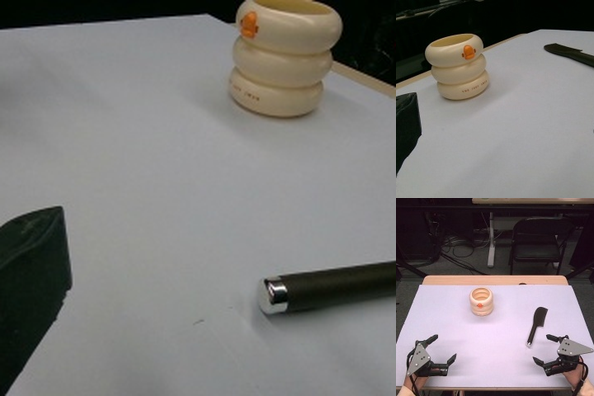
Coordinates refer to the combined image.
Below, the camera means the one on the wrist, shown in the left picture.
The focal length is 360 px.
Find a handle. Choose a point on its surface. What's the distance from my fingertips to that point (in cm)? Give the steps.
Where the fingertips would meet: at (240, 218), depth ≈ 11.2 cm
Handle: at (342, 286), depth ≈ 19.1 cm
Ahead = object depth − fingertip depth = 19.1 − 11.2 = 7.9 cm
Right of the fingertips ≈ 6.1 cm
Down from the fingertips ≈ 4.1 cm
Total distance = √(ahead² + right² + down²) = √(7.9² + 6.1² + 4.1²) = 10.8 cm
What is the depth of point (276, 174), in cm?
29.6
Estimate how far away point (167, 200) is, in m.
0.258
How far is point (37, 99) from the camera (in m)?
0.359
